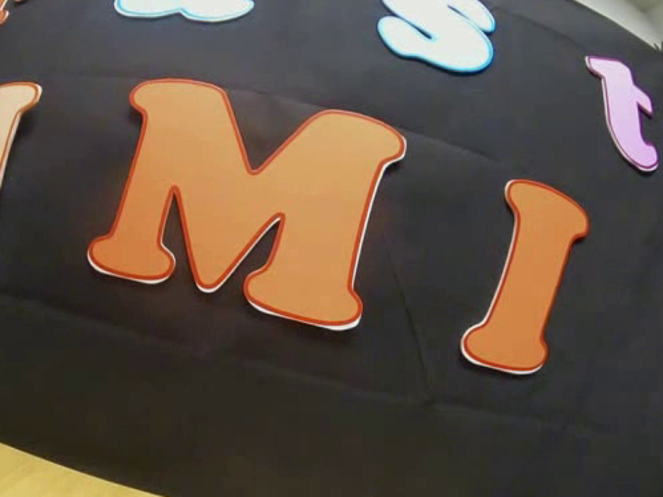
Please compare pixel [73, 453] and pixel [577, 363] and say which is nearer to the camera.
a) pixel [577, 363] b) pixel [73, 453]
b) pixel [73, 453]
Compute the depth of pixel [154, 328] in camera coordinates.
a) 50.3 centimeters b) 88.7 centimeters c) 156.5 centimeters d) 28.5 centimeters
a) 50.3 centimeters
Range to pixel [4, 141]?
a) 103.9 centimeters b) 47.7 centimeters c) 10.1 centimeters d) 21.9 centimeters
b) 47.7 centimeters
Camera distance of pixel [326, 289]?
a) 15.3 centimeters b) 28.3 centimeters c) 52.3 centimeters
c) 52.3 centimeters
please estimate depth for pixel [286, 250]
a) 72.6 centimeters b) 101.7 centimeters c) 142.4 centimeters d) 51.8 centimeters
d) 51.8 centimeters
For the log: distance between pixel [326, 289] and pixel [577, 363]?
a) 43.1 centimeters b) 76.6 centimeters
a) 43.1 centimeters
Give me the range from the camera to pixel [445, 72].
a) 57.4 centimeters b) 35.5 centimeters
a) 57.4 centimeters
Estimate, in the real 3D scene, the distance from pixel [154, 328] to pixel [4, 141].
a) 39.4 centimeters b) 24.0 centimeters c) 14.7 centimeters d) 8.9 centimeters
a) 39.4 centimeters
